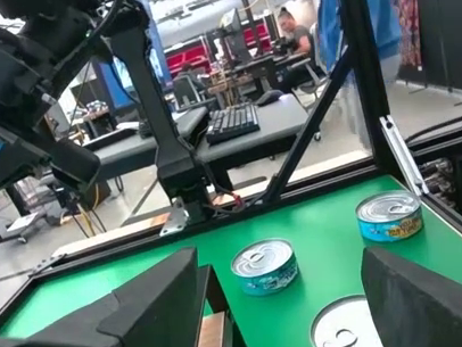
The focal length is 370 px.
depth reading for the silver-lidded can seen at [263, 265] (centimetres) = 46.7
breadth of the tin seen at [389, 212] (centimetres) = 7.7
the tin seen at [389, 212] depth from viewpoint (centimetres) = 47.9
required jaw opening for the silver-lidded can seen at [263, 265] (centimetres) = 7.5
